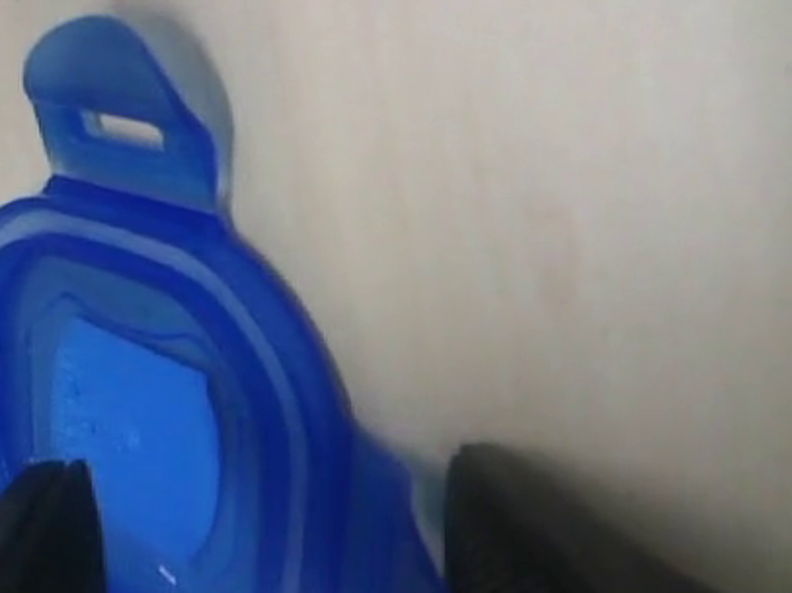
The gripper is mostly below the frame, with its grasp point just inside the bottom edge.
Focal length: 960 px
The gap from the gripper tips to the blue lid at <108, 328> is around 2 in.
